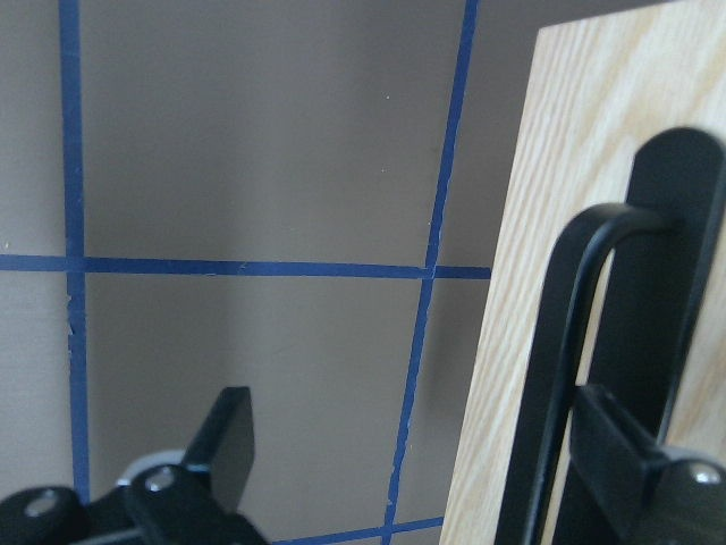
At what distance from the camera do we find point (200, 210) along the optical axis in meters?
0.34

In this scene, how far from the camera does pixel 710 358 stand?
13.8 centimetres

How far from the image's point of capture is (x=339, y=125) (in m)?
0.35

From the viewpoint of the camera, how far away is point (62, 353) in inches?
13.40

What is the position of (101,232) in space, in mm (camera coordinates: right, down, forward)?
(-167, -24, 326)

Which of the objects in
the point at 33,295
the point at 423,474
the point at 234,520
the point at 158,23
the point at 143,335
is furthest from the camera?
the point at 423,474

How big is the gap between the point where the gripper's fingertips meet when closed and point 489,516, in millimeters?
93

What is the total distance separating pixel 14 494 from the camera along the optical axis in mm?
357

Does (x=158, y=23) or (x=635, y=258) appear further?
(x=158, y=23)

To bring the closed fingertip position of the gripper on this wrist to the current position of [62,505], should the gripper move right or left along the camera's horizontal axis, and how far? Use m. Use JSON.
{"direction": "left", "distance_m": 0.065}

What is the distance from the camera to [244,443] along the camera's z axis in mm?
136

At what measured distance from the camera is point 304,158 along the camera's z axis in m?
0.35

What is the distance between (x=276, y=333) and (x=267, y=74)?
0.18 metres

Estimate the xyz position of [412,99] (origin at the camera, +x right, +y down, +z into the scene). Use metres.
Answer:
(0.028, -0.118, 0.366)

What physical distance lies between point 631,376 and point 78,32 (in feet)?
1.05

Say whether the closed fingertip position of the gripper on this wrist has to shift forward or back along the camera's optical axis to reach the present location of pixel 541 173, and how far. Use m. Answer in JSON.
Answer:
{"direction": "forward", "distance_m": 0.036}

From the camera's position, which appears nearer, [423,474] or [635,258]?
[635,258]

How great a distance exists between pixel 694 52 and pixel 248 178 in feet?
0.87

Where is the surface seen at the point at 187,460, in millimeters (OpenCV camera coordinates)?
(-38, 39, 109)

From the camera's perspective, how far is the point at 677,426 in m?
0.14

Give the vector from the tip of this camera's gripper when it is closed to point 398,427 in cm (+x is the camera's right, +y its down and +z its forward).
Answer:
(1.1, 9.3, 28.8)

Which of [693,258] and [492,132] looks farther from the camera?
[492,132]

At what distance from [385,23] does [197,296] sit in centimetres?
21.9

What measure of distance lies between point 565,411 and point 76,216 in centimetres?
30.0

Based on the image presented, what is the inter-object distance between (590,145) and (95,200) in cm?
28.0

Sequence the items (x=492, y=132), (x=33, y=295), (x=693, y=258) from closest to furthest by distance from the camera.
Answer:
(x=693, y=258) < (x=33, y=295) < (x=492, y=132)

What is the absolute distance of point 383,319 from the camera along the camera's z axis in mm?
411
